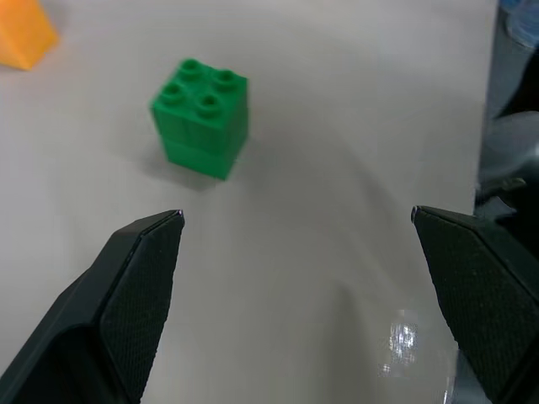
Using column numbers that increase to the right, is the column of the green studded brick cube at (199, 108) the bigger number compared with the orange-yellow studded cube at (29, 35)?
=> yes
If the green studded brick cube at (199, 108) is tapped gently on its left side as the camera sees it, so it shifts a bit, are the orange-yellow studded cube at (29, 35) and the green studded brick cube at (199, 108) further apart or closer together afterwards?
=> further apart
